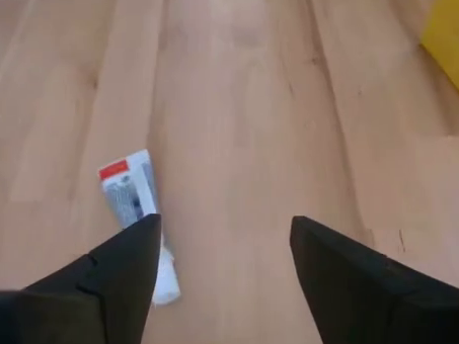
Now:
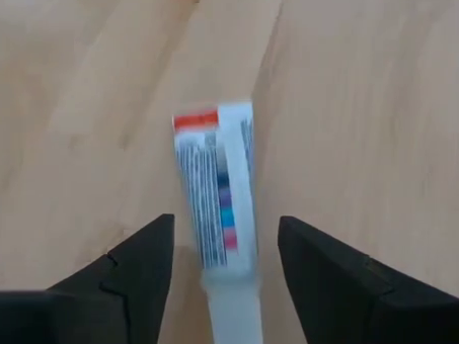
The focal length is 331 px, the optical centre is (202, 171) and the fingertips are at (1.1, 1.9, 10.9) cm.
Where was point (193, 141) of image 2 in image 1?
[113, 182]
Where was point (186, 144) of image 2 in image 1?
[109, 185]
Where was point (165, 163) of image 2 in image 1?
[99, 203]
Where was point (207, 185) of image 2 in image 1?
[127, 209]
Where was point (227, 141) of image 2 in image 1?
[135, 177]
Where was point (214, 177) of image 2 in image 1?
[130, 202]
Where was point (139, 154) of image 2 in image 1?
[80, 201]
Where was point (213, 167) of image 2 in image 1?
[129, 196]
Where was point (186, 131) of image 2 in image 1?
[108, 177]
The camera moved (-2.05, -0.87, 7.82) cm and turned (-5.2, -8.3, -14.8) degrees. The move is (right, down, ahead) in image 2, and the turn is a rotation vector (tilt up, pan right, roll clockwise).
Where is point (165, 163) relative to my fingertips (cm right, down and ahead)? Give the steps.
Same point in image 1: (99, 203)
Lens distortion: small, but the shift is too small to rely on once the turn is undone
Estimated depth ≈ 14.7 cm
Right of the camera = (x - centre x) × depth / focal length = (165 - 202) × 14.7 / 331 = -1.6 cm
Down from the camera = (y - centre y) × depth / focal length = (163 - 171) × 14.7 / 331 = -0.4 cm
From the fingertips = (right, down, depth) - fingertips = (-1.6, -0.4, 14.7) - (1.1, 1.9, 10.9) = (-2.7, -2.3, 3.8) cm
If I closed now, would that point be between the fingertips? no
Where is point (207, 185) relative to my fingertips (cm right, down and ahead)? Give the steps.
Same point in image 1: (127, 209)
Lens distortion: small
With the camera's turn undone = (127, 209) rotated by (5.2, 8.3, 14.8) degrees = (173, 165)
Disparity in x = 173 - 207 = -34 px
Pixels from centre = 173 - 202 = -29 px
Depth = (focal length × move right - pixels from centre × move ahead) / disparity = (331 × (-2.05) - (-29) × 7.82) / (-34) = (-678.55 - (-226.78)) / (-34) = -451.77 / (-34) = 13.3 cm
Right of the camera = (x - centre x) × depth / focal length = (207 - 202) × 13.3 / 331 = 0.2 cm
Down from the camera = (y - centre y) × depth / focal length = (185 - 171) × 13.3 / 331 = 0.6 cm
From the fingertips = (right, down, depth) - fingertips = (0.2, 0.6, 13.3) - (1.1, 1.9, 10.9) = (-0.9, -1.3, 2.4) cm
If I closed now, would that point be between the fingertips? no
